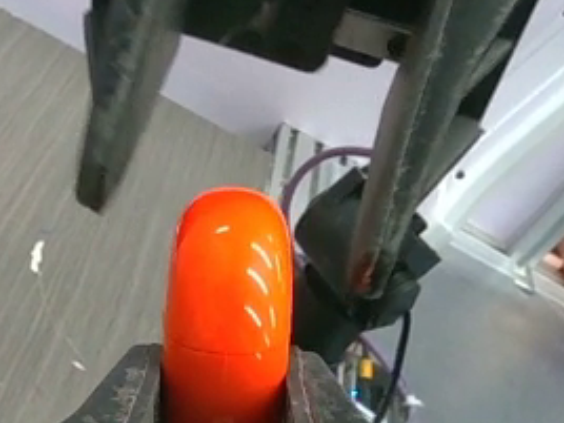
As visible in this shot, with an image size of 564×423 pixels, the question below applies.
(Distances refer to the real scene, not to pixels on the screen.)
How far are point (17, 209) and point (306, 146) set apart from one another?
360 mm

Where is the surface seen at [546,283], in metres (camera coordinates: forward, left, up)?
(0.906, -0.284, -0.078)

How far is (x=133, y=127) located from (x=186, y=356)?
5.2cm

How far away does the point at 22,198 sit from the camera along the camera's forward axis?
585 mm

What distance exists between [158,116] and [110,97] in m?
0.624

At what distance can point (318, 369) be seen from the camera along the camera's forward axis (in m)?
0.132

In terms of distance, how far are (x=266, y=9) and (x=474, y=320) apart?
62.7 centimetres

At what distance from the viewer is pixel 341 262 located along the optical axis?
52.3cm

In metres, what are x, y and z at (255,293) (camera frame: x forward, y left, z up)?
(0.125, 0.004, -0.013)

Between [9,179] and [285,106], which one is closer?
[9,179]

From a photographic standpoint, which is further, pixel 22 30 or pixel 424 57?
pixel 22 30

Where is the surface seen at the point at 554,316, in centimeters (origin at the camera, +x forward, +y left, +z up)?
(87.0, -28.2, -11.0)

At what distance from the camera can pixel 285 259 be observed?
0.438ft

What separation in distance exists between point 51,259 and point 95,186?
431mm

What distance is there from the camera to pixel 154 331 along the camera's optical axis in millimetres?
557

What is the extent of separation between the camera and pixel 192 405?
0.124 m

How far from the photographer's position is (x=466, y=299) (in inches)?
31.71

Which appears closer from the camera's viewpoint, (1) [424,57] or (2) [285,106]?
(1) [424,57]

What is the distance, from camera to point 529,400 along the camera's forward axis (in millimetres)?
731

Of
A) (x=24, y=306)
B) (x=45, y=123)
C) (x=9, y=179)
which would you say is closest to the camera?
(x=24, y=306)

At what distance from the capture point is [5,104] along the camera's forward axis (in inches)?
25.79

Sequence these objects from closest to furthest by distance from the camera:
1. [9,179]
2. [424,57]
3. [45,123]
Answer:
[424,57] < [9,179] < [45,123]

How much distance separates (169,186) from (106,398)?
58.4 cm
